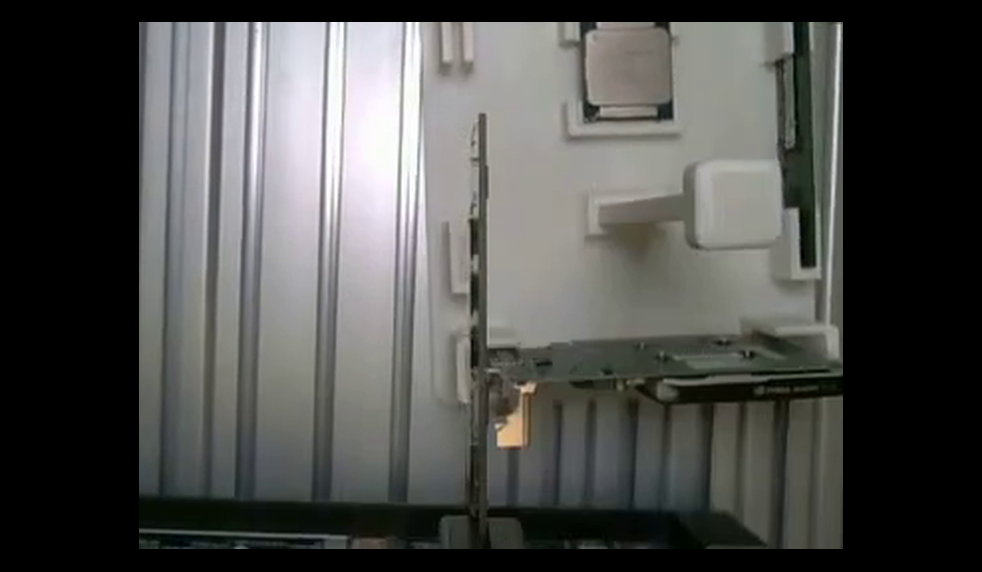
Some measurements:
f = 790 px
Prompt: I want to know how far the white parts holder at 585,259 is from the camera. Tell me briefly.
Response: The white parts holder at 585,259 sits about 398 mm away.

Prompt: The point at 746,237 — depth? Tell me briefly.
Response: Close to 260 mm.

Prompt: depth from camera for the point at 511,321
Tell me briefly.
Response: Depth: 397 mm.

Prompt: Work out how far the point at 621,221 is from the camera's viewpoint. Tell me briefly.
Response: I'd say 359 mm.

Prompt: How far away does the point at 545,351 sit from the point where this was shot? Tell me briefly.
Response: Around 381 mm.

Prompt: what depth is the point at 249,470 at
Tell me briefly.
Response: Approximately 393 mm.

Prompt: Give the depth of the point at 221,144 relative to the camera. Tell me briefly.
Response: About 385 mm.

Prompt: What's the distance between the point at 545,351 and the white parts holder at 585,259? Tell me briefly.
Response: About 52 mm apart.

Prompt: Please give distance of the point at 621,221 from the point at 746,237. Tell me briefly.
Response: About 103 mm.

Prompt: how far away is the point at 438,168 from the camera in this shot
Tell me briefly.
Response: 389 mm, roughly.

